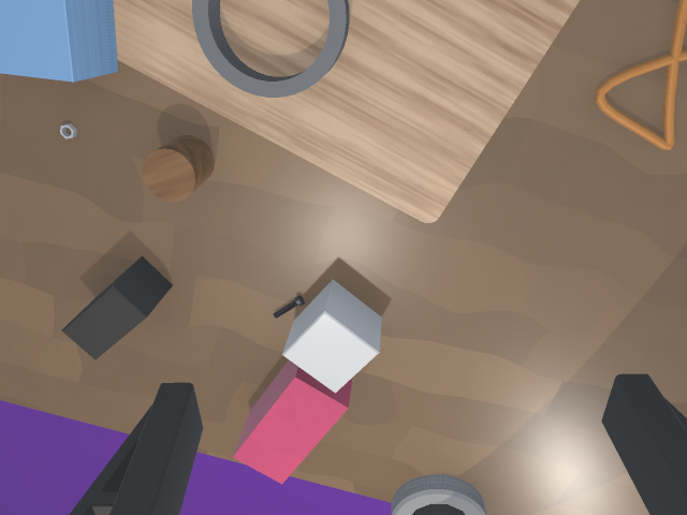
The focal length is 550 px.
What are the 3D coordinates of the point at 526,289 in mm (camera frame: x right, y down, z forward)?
(141, 24, 424)

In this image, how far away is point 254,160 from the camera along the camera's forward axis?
402 mm

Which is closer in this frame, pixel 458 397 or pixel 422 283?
pixel 422 283

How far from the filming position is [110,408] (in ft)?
1.700

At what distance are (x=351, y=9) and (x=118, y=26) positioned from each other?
0.521 ft

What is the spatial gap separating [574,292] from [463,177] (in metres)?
0.128

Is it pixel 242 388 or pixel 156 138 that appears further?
pixel 242 388

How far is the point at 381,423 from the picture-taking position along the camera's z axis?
1.619ft

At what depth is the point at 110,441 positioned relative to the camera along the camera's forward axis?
1.460 metres

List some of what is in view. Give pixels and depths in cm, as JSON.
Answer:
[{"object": "nut", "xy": [64, 131], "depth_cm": 40.5}, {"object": "bolt", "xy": [290, 306], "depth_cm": 44.5}, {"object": "block", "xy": [289, 422], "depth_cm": 42.9}, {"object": "cylinder", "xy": [178, 167], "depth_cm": 36.7}, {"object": "cube", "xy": [334, 337], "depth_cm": 39.8}]

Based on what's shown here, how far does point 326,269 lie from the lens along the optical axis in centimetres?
43.4

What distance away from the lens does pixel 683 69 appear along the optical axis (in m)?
0.349

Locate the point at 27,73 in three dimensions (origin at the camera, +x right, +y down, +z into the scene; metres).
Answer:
(-0.191, -0.111, 0.332)

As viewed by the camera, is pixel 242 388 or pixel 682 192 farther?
pixel 242 388

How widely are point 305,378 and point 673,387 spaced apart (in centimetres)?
30.0

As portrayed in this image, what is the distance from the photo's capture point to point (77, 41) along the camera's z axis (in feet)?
1.084

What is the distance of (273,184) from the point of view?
1.340ft

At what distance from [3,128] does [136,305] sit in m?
0.167
